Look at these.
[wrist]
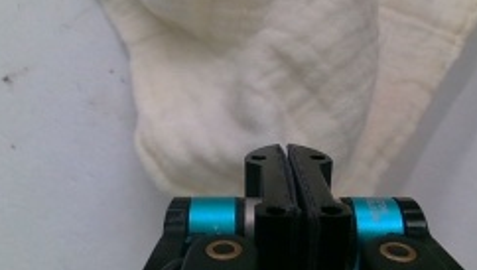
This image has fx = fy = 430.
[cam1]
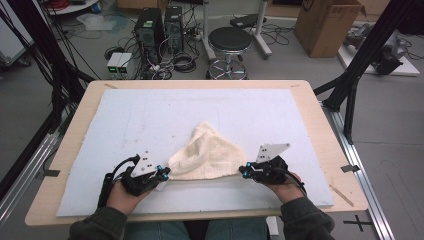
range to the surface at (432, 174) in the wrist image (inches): 6.2
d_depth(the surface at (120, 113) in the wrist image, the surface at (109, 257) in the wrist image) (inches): 1.5
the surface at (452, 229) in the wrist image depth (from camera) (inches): 5.7
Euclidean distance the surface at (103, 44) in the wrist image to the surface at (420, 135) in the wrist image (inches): 6.1
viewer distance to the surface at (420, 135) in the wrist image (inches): 6.6
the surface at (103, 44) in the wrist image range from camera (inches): 8.6
